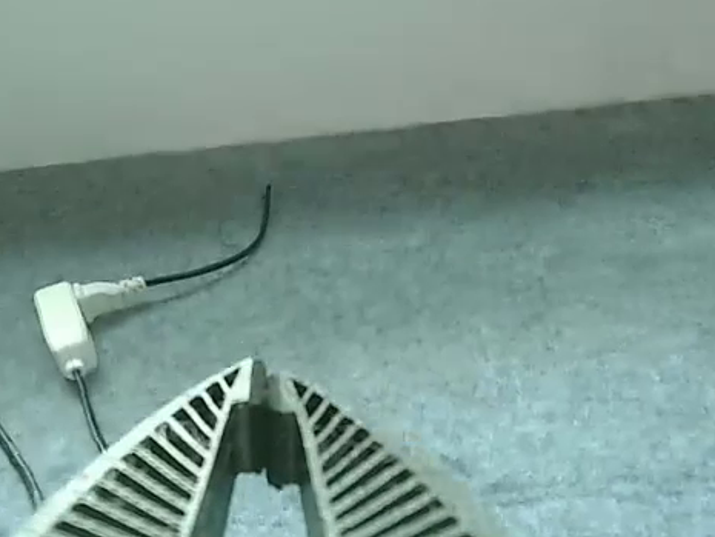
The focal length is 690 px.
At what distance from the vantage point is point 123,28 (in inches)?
17.59

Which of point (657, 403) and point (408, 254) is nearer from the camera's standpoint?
point (657, 403)

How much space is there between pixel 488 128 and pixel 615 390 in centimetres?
22.7

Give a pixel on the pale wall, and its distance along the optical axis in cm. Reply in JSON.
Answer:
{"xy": [305, 0], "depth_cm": 44.4}

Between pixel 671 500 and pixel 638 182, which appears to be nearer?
pixel 671 500

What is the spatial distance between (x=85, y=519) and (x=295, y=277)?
0.33 meters

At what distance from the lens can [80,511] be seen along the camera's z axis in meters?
0.09

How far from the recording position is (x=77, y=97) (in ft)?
1.58

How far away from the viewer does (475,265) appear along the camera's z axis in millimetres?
414

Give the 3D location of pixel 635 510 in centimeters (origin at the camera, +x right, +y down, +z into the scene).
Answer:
(11.9, 10.3, 30.8)

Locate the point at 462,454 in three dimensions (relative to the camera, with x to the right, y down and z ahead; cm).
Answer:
(4.8, 8.7, 33.0)

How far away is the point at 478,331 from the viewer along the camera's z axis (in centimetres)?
37.9

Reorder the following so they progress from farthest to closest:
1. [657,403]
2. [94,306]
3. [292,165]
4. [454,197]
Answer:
[292,165], [454,197], [94,306], [657,403]

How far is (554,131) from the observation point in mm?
498

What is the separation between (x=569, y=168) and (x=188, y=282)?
0.855ft

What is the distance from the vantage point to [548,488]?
1.038 ft

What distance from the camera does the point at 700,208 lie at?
17.11 inches

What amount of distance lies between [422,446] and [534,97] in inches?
11.56
